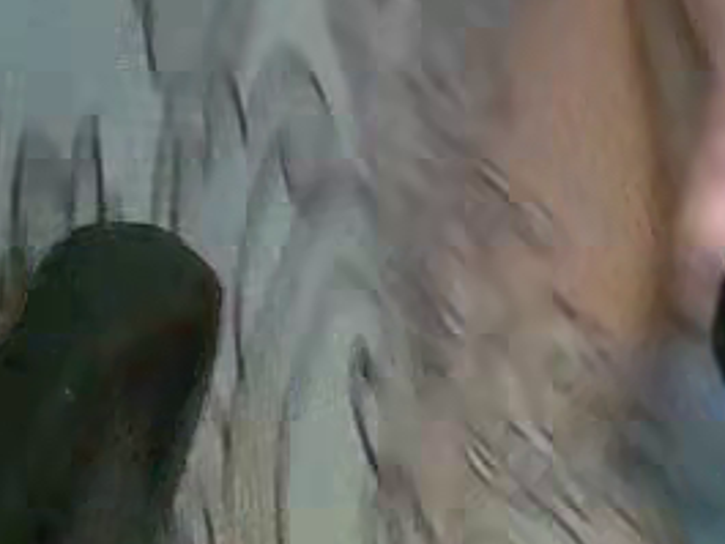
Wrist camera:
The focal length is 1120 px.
Input: what depth is the spot at pixel (280,132) at
Report lengths in cm.
Output: 15.0
Input: Which object lies further away from the lens, the spot at pixel (266,381) or the spot at pixel (50,466)?
Output: spot at pixel (266,381)
Input: What's the distance to the spot at pixel (217,241) from the camera position in cm?
Output: 13.3
Input: Which is at a greater distance from the camera, the spot at pixel (31,403) or the spot at pixel (250,168)?
Output: spot at pixel (250,168)
Input: What distance is the spot at pixel (699,250) from the camera at in cm?
Output: 27.7
Input: How far is the spot at pixel (280,132) away from the spot at pixel (250,168) in cm?
Output: 1.1
